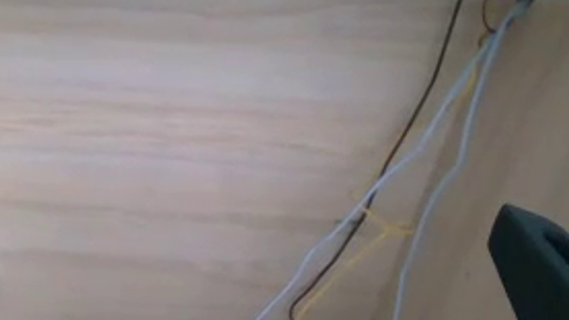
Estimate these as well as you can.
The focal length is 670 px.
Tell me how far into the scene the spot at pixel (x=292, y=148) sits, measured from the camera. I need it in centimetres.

Roughly 108.7 centimetres.

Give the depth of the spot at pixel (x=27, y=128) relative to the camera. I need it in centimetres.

It's about 101.4 centimetres away.

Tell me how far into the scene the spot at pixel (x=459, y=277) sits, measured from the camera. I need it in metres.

I'd estimate 1.008 metres.

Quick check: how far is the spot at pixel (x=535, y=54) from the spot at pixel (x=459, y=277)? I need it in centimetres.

That's roughly 31.3 centimetres.

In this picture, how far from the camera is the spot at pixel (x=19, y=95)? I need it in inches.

Roughly 38.6 inches from the viewpoint.

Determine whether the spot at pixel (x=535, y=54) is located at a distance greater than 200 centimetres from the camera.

no

